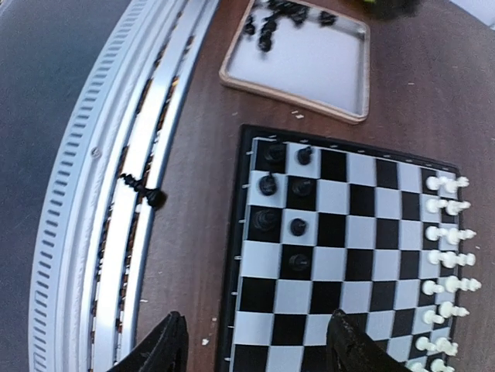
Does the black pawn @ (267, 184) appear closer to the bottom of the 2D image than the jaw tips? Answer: No.
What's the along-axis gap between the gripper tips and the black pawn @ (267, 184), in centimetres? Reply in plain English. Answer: The axial distance from the jaws to the black pawn @ (267, 184) is 15.0 centimeters.
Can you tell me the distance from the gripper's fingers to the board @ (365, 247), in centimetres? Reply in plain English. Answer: Distance from the fingertips to the board @ (365, 247): 17.7 centimeters.
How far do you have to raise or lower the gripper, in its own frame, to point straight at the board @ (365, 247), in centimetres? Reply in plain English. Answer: The up/down move of the end effector in its own frame that lines it up with the board @ (365, 247) is 6.2 centimeters down.
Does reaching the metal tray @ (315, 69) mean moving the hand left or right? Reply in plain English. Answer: Aligning the TCP with the metal tray @ (315, 69) requires a shift to the right.
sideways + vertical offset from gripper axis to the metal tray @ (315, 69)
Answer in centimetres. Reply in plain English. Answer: The alignment correction needed for the metal tray @ (315, 69) in the gripper's frame is 7.4 centimeters to the right and 9.7 centimeters up.
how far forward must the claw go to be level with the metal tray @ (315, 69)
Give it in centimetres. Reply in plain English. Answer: Only counting the approach direction, the metal tray @ (315, 69) is forward of the fingertip plane by 26.1 centimeters.
